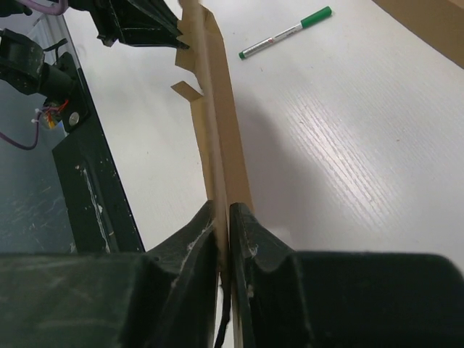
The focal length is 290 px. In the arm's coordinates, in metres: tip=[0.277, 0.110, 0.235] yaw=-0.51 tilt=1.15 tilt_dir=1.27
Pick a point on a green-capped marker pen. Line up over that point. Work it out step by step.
Green-capped marker pen: pixel (321, 14)
Where the gripper would land: (304, 225)
Offset right in the picture ~ 0.040 m
Offset up in the picture ~ 0.286 m
Picture right, in the arm's axes = (cos(yaw), sin(yaw)) = (cos(-0.51), sin(-0.51)) = (0.873, -0.488)
Picture up, in the arm's axes = (-sin(yaw), cos(yaw)) = (0.488, 0.873)
Move = offset right * picture right + offset up * picture up = 0.040 * (0.873, -0.488) + 0.286 * (0.488, 0.873) = (0.174, 0.230) m
Goal = tip + move = (0.277, 0.110) + (0.174, 0.230) = (0.451, 0.340) m
Distance to move = sqrt(0.174**2 + 0.230**2) = 0.288 m
Lined up already (within 0.02 m)? 0.288 >= 0.02, so no
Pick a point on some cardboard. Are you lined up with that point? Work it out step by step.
Cardboard: pixel (436, 21)
Where the gripper would land: (304, 225)
Offset right in the picture ~ 0.158 m
Offset up in the picture ~ 0.215 m
Picture right, in the arm's axes = (cos(yaw), sin(yaw)) = (cos(-0.51), sin(-0.51)) = (0.873, -0.488)
Picture up, in the arm's axes = (-sin(yaw), cos(yaw)) = (0.488, 0.873)
Move = offset right * picture right + offset up * picture up = 0.158 * (0.873, -0.488) + 0.215 * (0.488, 0.873) = (0.243, 0.111) m
Goal = tip + move = (0.277, 0.110) + (0.243, 0.111) = (0.520, 0.221) m
Distance to move = sqrt(0.243**2 + 0.111**2) = 0.267 m
Lined up (within 0.02 m)? 0.267 >= 0.02, so no
